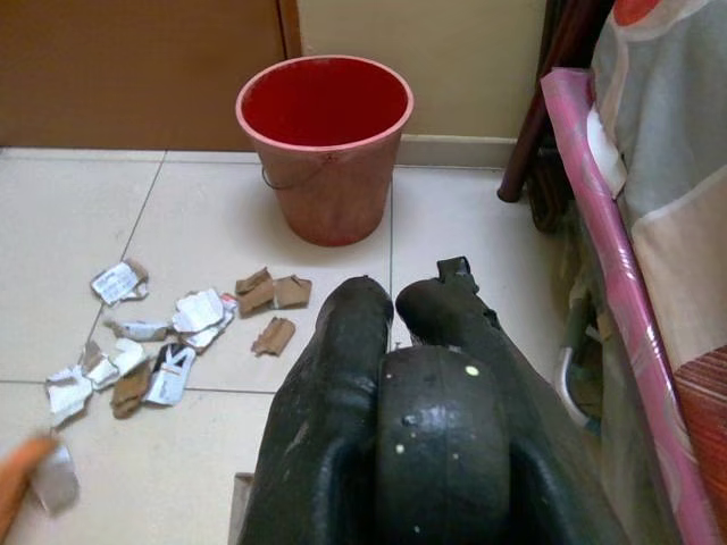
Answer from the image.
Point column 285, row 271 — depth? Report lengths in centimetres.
The depth is 92.9 cm.

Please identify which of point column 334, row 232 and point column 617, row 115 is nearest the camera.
Point column 617, row 115 is closer.

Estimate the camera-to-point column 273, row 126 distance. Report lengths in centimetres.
Close to 88.8 cm.

